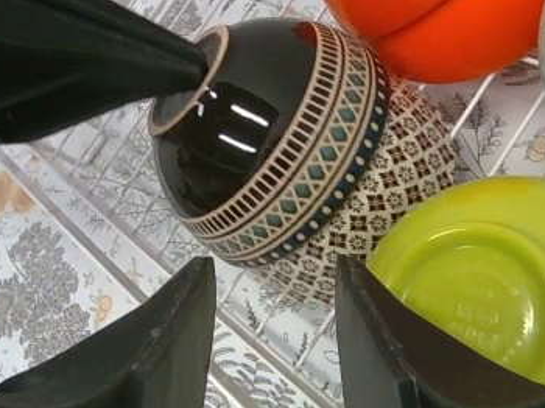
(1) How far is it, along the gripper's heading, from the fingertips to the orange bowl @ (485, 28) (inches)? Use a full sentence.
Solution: In the pointing direction, the distance still to close between the jaws and the orange bowl @ (485, 28) is 5.1 inches.
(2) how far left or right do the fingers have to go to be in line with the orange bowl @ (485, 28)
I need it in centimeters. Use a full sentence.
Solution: The side offset from the fingertips to the orange bowl @ (485, 28) works out to 8.5 centimeters to the right.
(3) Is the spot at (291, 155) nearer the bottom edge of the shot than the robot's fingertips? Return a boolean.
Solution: False.
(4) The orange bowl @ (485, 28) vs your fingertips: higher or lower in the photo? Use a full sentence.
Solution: In the photo, the orange bowl @ (485, 28) appears higher than the fingertips.
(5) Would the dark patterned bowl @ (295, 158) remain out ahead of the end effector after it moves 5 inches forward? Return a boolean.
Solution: False
